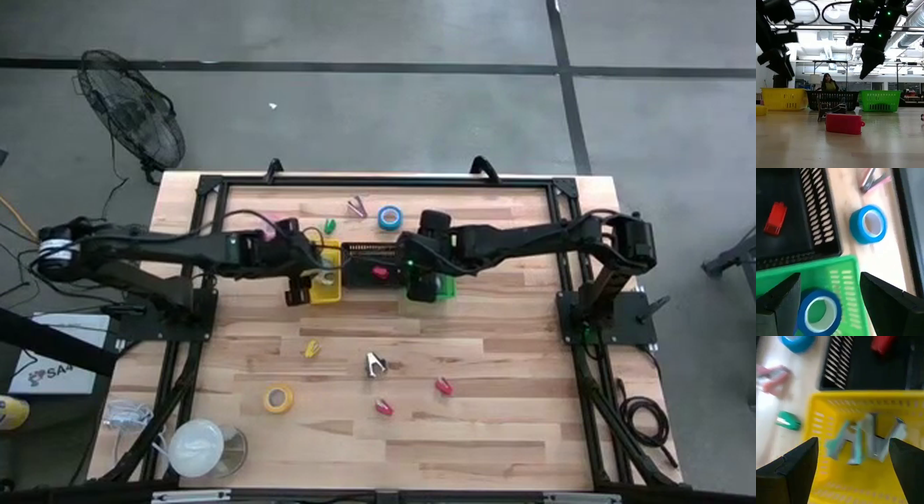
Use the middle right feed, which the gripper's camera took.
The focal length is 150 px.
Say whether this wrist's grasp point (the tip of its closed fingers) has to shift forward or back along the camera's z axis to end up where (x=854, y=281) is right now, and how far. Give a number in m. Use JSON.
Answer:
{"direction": "forward", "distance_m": 0.078}

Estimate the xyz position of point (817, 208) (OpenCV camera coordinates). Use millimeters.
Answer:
(-29, -56, 193)

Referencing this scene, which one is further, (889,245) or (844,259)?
(889,245)

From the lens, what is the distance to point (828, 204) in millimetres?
179

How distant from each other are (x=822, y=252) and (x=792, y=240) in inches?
1.77

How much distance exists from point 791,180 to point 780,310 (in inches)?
7.69

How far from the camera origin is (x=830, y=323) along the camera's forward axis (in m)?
0.19

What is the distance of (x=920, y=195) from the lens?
1.95 meters

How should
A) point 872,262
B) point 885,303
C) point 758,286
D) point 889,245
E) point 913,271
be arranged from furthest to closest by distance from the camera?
point 913,271 → point 889,245 → point 872,262 → point 758,286 → point 885,303

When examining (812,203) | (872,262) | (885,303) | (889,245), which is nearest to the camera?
(885,303)

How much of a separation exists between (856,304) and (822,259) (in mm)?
74

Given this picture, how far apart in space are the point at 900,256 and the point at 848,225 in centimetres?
13.2

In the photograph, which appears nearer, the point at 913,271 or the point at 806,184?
the point at 806,184

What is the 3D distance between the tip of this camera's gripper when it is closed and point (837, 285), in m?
0.11

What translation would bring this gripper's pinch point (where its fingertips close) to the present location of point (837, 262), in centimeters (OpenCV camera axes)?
(0.2, -0.8, 6.2)

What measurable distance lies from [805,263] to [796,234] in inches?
2.71

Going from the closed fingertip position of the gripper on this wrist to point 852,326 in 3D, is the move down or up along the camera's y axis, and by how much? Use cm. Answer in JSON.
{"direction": "down", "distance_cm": 7.8}

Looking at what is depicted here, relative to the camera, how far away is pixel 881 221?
0.26 meters

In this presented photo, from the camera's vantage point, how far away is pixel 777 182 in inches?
7.61

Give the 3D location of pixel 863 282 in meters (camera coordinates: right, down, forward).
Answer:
(0.015, 0.020, 0.103)

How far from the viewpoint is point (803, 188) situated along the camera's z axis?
20.7 cm

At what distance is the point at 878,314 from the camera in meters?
0.08

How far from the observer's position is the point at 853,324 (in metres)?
0.20

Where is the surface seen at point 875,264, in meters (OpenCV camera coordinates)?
(0.061, 0.022, 0.279)

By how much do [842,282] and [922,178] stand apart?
228.8 cm

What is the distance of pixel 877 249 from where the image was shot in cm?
28.5
